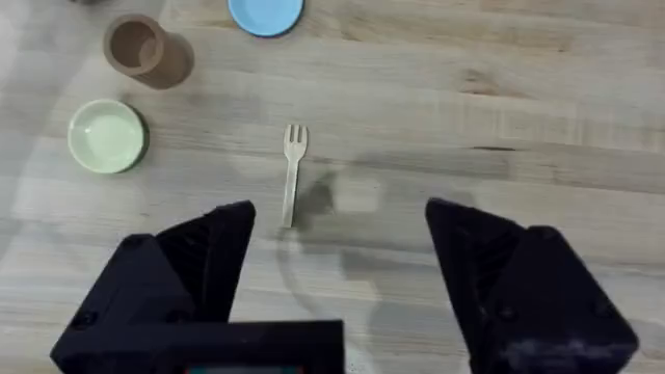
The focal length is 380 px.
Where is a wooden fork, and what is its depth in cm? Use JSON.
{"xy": [293, 178], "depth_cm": 41.1}
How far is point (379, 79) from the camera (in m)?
0.414
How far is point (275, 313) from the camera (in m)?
0.414
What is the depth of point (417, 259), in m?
0.414
